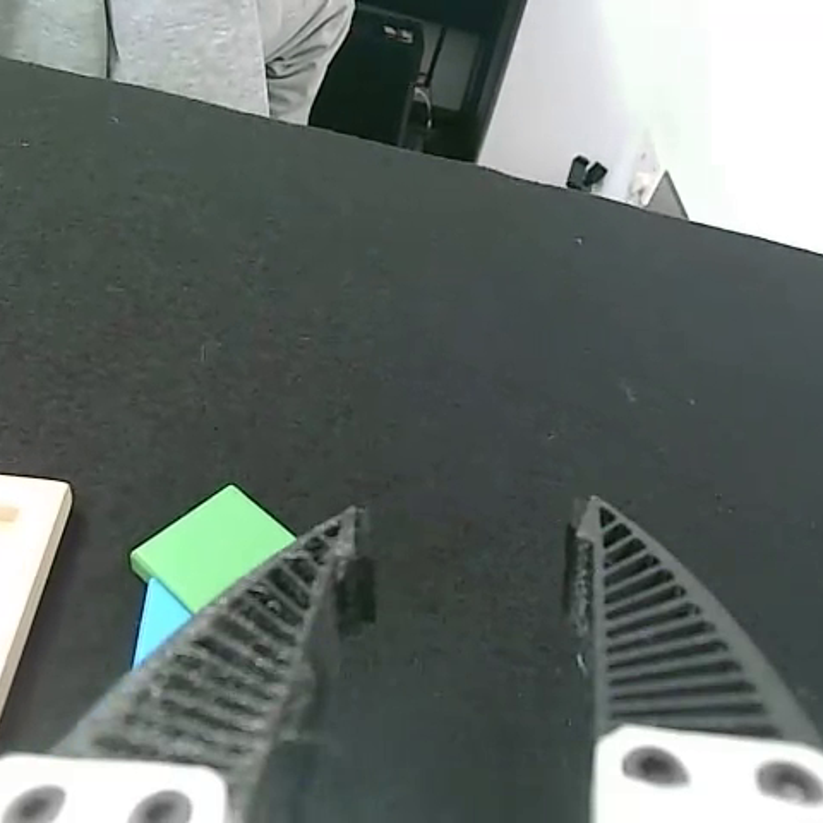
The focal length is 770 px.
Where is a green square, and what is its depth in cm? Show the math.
Pixel: (218, 540)
Edges: (163, 582), (263, 510)
Size in pixels = sqrt((263 - 163)^2 + (582 - 510)^2) = 123 px
Real size ≈ 3.1 cm
Depth = focal length * real size / size in pixels = 770 * 3.1 / 123 = 19.4 cm
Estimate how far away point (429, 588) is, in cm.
21.4
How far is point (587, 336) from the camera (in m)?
0.301
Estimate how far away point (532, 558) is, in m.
0.227
